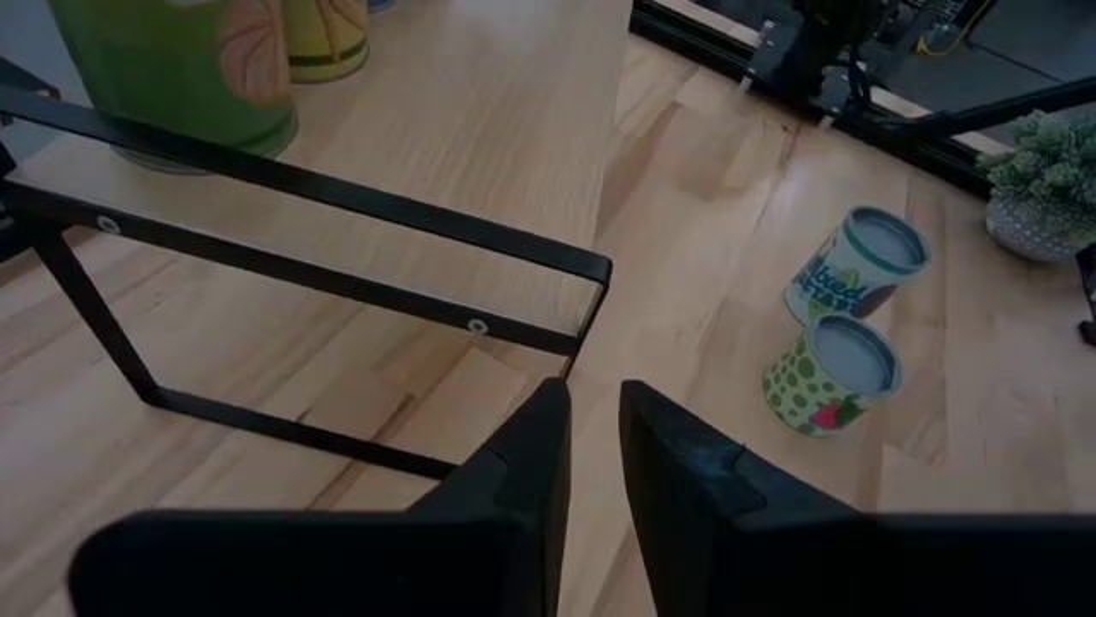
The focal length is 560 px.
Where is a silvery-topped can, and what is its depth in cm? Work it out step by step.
Location: (874, 254)
Edges: (802, 323), (904, 221)
Apparent size = sqrt((904 - 802)**2 + (323 - 221)**2) = 144 px
Real size ~ 10.4 cm
Depth = focal length * real size / apparent size = 560 * 10.4 / 144 = 40.4 cm
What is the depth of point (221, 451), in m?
0.29
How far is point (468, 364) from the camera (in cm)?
35.3
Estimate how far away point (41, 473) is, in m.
0.26
